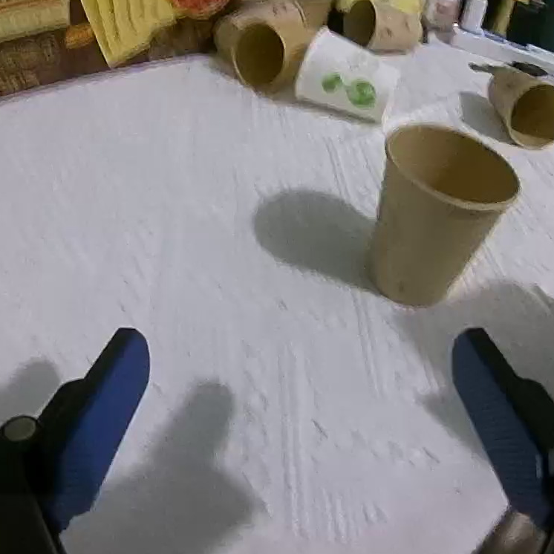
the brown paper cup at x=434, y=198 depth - 19.4cm
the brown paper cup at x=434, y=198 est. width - 5.7cm
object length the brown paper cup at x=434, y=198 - 9.7cm
